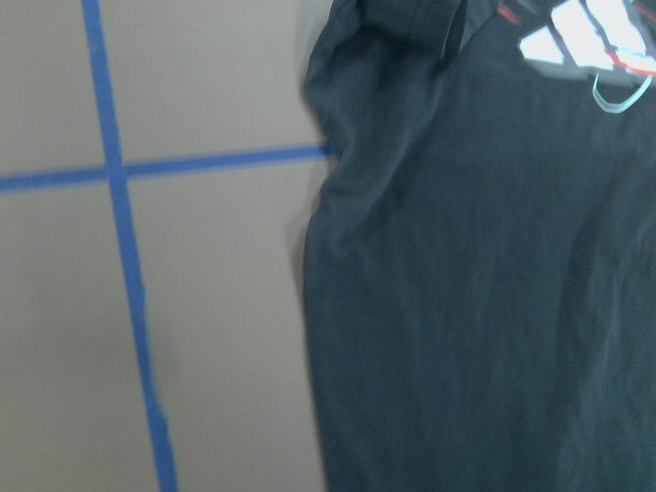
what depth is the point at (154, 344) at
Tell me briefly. I'd estimate 0.268 meters.
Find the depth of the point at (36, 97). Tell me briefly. I'd estimate 0.277 meters.
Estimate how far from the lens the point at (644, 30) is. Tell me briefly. Its depth is about 0.410 meters.
